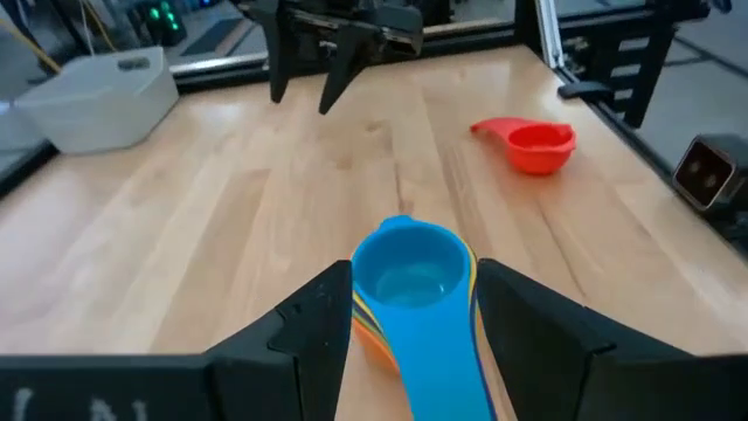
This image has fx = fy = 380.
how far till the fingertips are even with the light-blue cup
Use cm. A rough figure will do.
12 centimetres
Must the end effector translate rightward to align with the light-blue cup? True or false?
True
